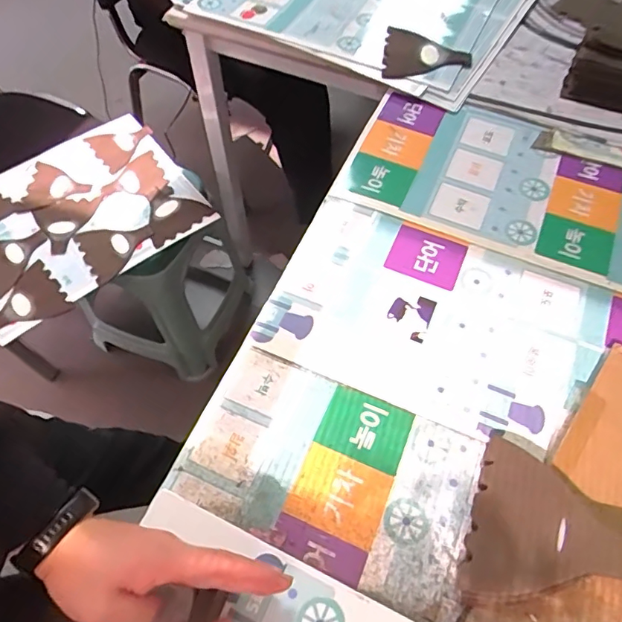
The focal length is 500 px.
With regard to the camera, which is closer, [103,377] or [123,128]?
[123,128]

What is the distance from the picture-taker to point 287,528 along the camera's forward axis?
45.2 centimetres

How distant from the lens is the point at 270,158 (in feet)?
6.65

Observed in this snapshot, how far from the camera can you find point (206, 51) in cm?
95.6

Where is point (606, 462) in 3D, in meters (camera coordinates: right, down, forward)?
(0.276, 0.141, 0.470)

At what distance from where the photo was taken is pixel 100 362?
1.36m

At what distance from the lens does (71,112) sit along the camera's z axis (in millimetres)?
1262

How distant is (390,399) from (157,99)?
51.33 inches

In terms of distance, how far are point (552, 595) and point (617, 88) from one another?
24.17 inches

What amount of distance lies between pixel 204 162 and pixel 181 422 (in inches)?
29.18

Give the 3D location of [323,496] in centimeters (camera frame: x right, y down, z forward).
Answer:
(1.1, 17.2, 46.8)

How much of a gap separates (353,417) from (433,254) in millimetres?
230

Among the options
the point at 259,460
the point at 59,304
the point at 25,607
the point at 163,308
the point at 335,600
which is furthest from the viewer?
the point at 163,308

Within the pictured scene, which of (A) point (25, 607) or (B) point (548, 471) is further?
(A) point (25, 607)

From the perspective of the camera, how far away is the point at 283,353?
0.54m

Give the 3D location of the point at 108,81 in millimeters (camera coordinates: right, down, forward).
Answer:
(-670, -761, 1672)

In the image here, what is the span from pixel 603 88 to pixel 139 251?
82.3 cm

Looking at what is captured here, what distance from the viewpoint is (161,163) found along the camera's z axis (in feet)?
3.77

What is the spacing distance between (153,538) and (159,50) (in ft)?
4.47

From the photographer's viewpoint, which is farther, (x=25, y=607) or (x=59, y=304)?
(x=59, y=304)

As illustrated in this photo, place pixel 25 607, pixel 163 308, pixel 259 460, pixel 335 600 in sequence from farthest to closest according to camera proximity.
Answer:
pixel 163 308 > pixel 25 607 > pixel 259 460 > pixel 335 600

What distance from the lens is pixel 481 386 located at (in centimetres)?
52.2

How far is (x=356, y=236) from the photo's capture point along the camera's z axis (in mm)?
625
